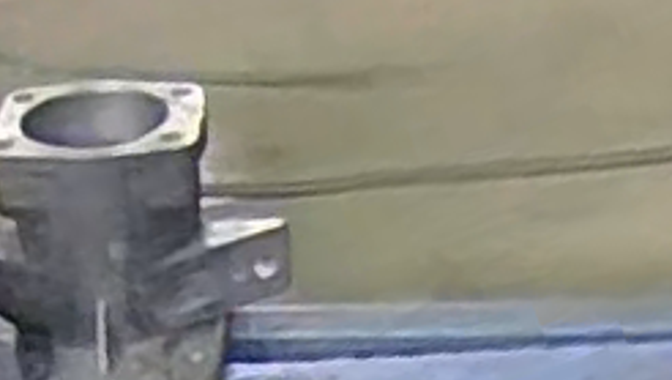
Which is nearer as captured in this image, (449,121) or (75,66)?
(449,121)

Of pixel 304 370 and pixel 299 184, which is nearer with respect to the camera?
pixel 304 370

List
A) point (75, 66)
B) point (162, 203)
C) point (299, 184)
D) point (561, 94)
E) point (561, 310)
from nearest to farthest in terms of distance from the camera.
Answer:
point (162, 203), point (561, 310), point (299, 184), point (561, 94), point (75, 66)

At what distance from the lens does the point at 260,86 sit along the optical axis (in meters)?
1.393

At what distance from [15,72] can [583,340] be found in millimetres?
816

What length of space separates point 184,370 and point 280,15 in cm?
72.7

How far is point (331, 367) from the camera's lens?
2.648ft

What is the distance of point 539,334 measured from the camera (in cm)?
81.6

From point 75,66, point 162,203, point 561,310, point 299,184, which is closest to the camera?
point 162,203

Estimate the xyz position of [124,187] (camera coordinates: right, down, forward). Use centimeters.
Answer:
(-9.8, -0.1, 72.5)

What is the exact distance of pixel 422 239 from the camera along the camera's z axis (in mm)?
1183

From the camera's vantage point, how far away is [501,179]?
1.226 m

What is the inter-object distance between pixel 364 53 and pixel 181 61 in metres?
0.177

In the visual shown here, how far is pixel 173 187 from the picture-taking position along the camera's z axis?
2.422ft

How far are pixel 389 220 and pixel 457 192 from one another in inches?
2.45

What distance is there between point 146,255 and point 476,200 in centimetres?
49.6

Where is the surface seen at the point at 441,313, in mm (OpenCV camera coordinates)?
(58, 67, 846)

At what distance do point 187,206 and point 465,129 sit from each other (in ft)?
1.876

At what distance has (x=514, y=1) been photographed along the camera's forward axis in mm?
1543

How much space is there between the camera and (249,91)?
1.383 meters

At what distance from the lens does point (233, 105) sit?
1.363m

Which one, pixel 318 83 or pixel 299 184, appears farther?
pixel 318 83

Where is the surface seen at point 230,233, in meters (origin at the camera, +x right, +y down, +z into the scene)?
(-0.053, 0.022, 0.791)
